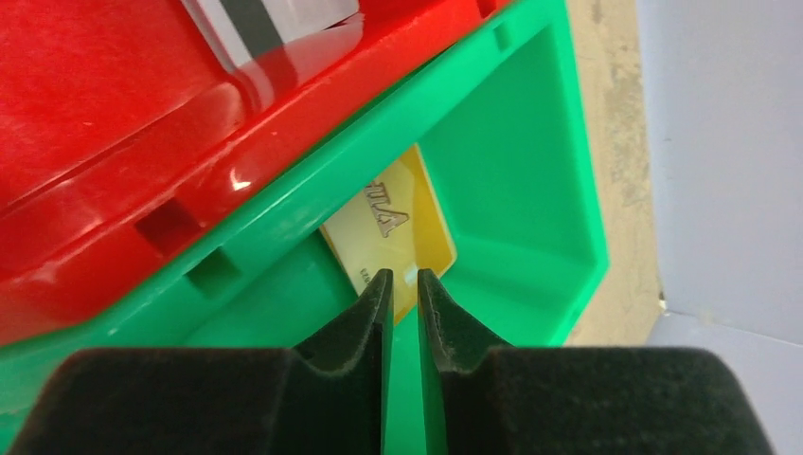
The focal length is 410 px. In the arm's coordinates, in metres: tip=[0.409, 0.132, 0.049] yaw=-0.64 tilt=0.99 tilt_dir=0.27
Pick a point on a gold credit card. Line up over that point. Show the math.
Gold credit card: pixel (393, 227)
Going straight down, the gripper lands at: (361, 263)
Gap right in the picture ~ 0.018 m
Gap up in the picture ~ 0.013 m
Picture right, in the arm's axes = (cos(yaw), sin(yaw)) = (cos(-0.64), sin(-0.64)) = (0.802, -0.597)
Picture up, in the arm's axes = (-sin(yaw), cos(yaw)) = (0.597, 0.802)
Move = gap right * picture right + gap up * picture up = 0.018 * (0.802, -0.597) + 0.013 * (0.597, 0.802) = (0.022, 0.000) m
Goal = tip + move = (0.409, 0.132) + (0.022, 0.000) = (0.431, 0.132) m
Distance to move = sqrt(0.022**2 + 0.000**2) = 0.022 m
Already lined up (within 0.02 m)? 0.022 >= 0.02, so no
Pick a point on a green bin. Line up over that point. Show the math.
Green bin: pixel (530, 142)
Going straight down, the gripper lands at: (361, 263)
Gap right in the picture ~ 0.047 m
Gap up in the picture ~ 0.049 m
Picture right, in the arm's axes = (cos(yaw), sin(yaw)) = (cos(-0.64), sin(-0.64)) = (0.802, -0.597)
Picture up, in the arm's axes = (-sin(yaw), cos(yaw)) = (0.597, 0.802)
Move = gap right * picture right + gap up * picture up = 0.047 * (0.802, -0.597) + 0.049 * (0.597, 0.802) = (0.067, 0.011) m
Goal = tip + move = (0.409, 0.132) + (0.067, 0.011) = (0.476, 0.143) m
Distance to move = sqrt(0.067**2 + 0.011**2) = 0.068 m
Already lined up (within 0.02 m)? 0.068 >= 0.02, so no
